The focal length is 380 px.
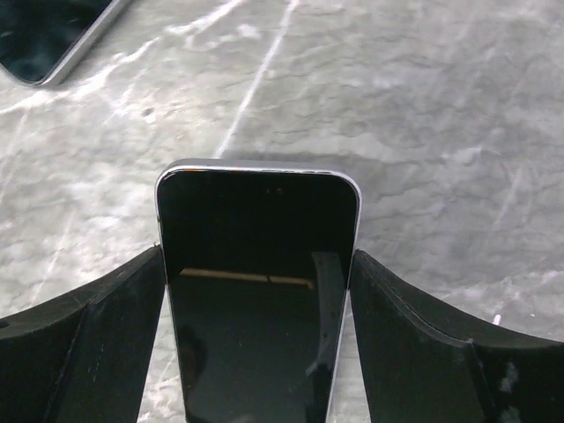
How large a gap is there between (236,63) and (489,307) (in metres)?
0.16

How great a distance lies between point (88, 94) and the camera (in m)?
0.16

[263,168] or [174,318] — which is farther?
[174,318]

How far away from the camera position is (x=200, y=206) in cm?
13.3

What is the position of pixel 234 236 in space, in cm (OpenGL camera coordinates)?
(-1.7, -0.9, -14.0)

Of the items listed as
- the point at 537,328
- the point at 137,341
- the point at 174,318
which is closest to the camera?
the point at 137,341

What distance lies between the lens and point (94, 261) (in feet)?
0.58

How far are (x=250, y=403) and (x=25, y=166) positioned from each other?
0.15m

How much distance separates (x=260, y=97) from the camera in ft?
0.53

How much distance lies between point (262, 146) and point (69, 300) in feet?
0.33

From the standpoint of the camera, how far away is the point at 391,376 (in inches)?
3.78

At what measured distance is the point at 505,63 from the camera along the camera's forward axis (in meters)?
0.16

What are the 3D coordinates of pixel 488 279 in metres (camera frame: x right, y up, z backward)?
(0.097, -0.032, -0.182)

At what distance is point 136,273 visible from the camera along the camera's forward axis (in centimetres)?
11.3

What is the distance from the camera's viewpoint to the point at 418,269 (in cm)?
18.0

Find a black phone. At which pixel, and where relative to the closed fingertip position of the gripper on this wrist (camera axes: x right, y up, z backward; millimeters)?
(257, 264), offset (0, -2, 4)

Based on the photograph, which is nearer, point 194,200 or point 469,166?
point 194,200

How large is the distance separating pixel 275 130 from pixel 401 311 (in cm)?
10.0
